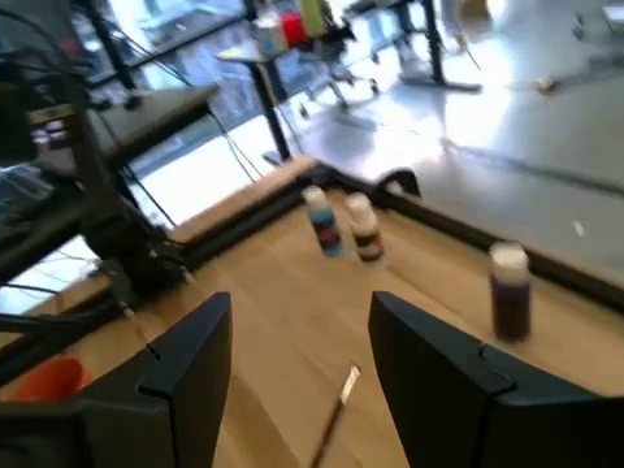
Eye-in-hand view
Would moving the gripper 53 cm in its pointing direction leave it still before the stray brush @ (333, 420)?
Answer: no
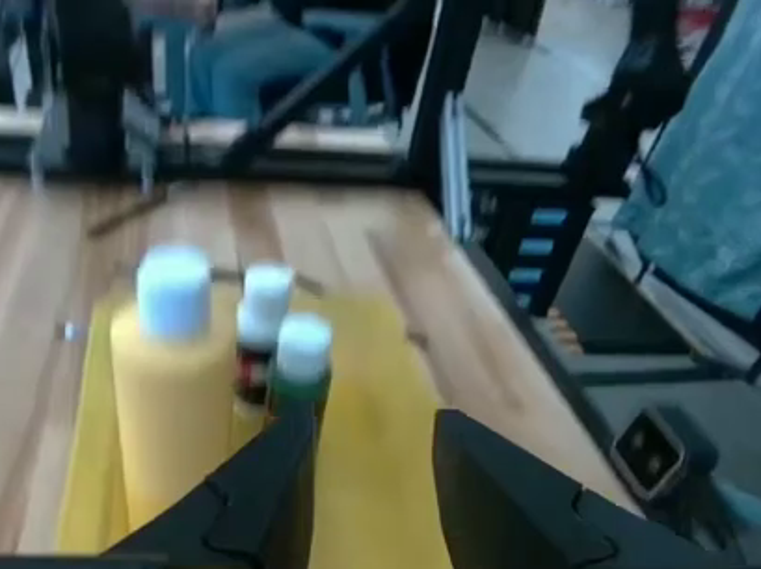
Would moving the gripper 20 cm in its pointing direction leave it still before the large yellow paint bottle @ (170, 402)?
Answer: no
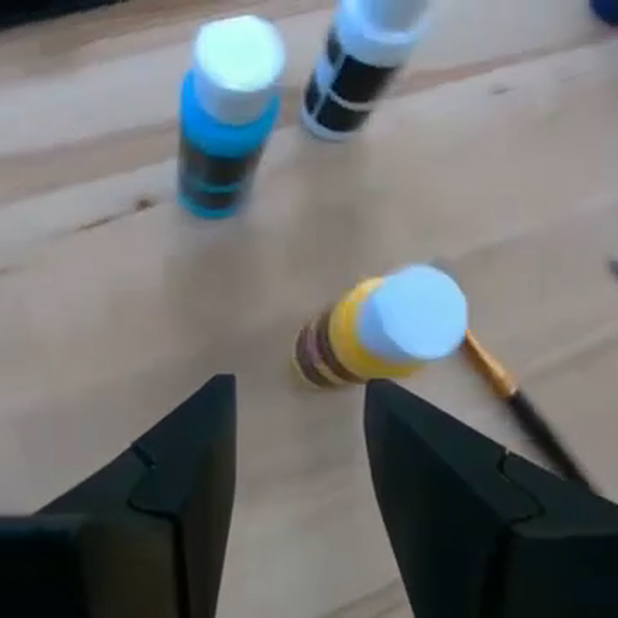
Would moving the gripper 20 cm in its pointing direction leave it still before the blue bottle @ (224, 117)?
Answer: no
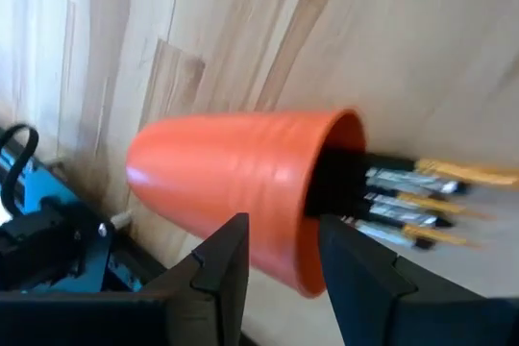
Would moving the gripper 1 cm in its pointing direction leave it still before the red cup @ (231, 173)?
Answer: yes
